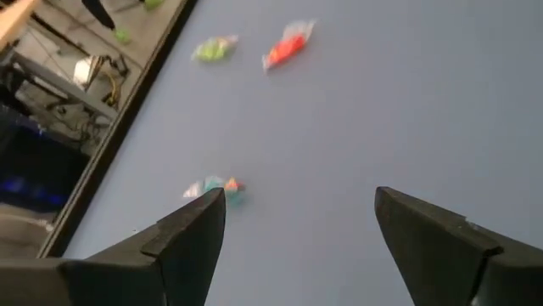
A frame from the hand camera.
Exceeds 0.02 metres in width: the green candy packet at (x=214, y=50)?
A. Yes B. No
A
